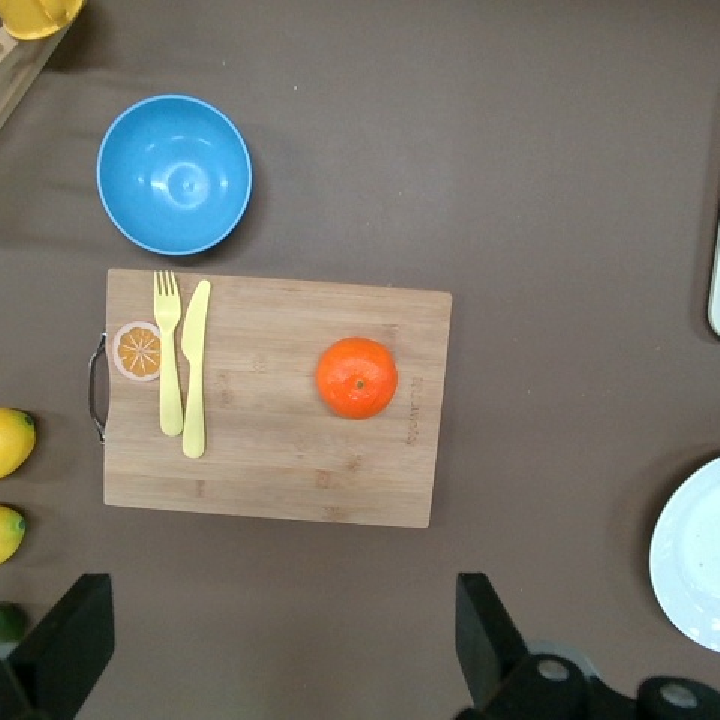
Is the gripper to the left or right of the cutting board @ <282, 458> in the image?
right
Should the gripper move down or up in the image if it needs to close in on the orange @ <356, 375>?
up
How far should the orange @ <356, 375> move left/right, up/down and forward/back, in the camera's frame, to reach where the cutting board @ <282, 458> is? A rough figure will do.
left by 0.07 m; down by 0.08 m; forward by 0.07 m
